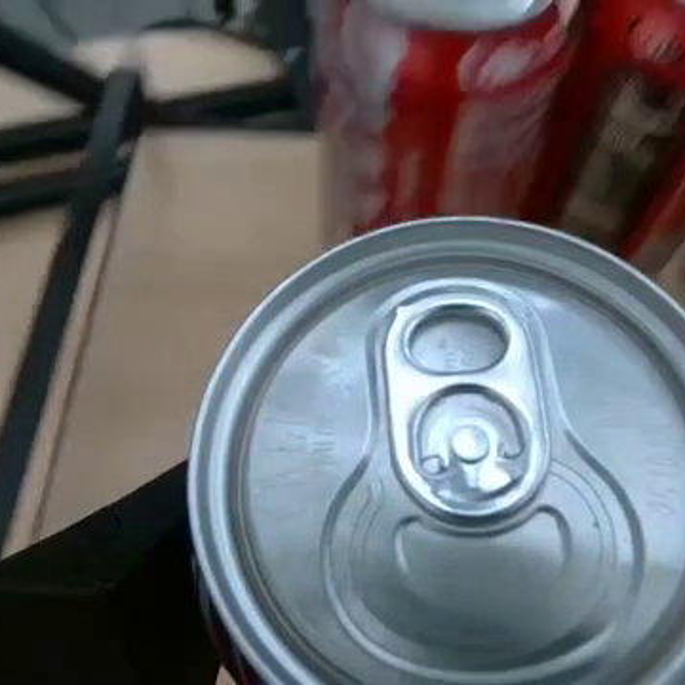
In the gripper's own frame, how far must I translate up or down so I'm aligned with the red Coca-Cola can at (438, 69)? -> up by 6.6 centimeters
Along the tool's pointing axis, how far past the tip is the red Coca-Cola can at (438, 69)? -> 6.1 centimeters
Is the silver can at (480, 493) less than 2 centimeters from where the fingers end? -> no
